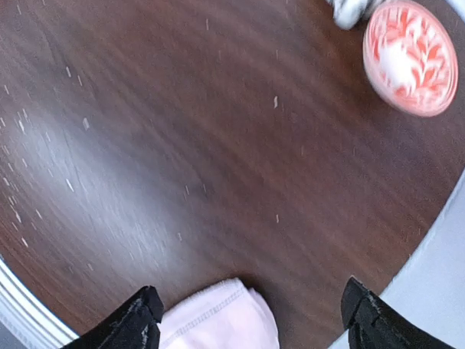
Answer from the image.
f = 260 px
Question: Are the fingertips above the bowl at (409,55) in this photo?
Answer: no

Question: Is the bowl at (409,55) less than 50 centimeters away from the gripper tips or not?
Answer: yes

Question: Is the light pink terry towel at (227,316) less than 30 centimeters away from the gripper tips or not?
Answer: yes

